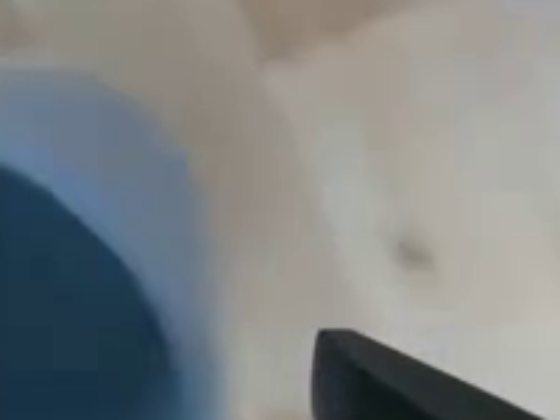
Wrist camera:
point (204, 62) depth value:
19 cm
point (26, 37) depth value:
19 cm
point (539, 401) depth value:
21 cm
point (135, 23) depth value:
19 cm
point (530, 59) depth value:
19 cm
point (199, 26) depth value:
19 cm
